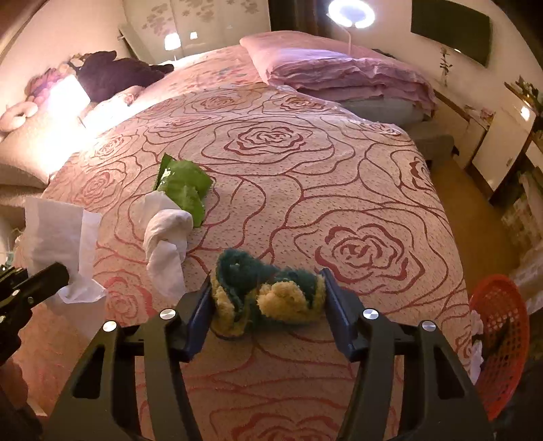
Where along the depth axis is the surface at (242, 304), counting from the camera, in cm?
roughly 9.9 centimetres
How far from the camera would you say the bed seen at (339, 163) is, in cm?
roughly 18.4 centimetres
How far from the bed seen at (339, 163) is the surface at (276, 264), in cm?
roughly 11.5 centimetres
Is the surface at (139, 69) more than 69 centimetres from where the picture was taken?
yes
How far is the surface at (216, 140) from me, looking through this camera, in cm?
roughly 21.7 centimetres
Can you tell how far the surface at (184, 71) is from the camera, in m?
roughly 1.093 metres
